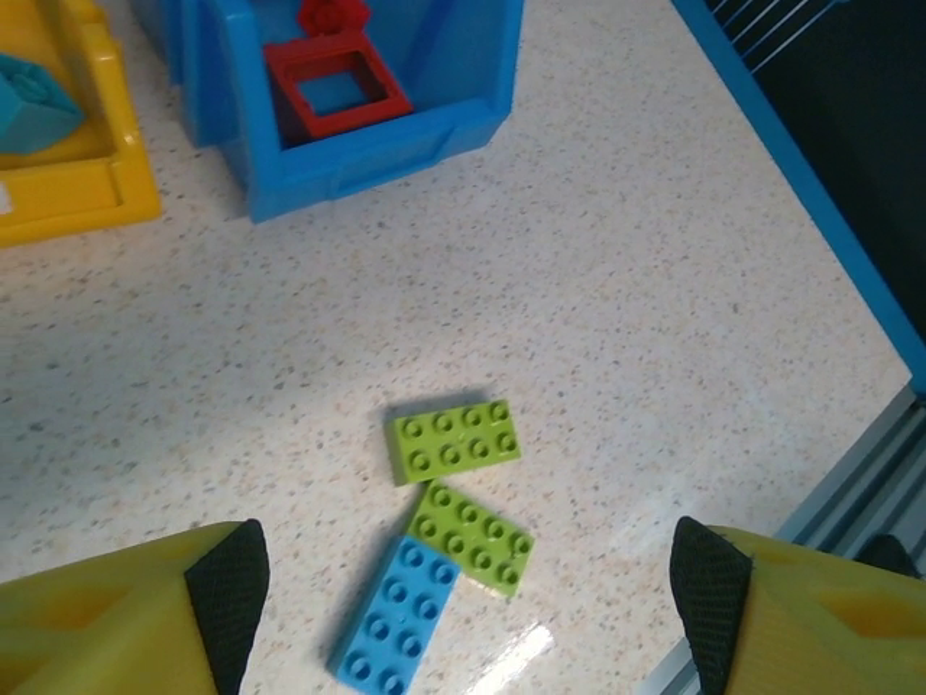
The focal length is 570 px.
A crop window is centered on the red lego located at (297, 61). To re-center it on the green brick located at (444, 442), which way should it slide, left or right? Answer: right
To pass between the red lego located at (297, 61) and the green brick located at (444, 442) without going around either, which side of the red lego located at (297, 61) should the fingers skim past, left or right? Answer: right
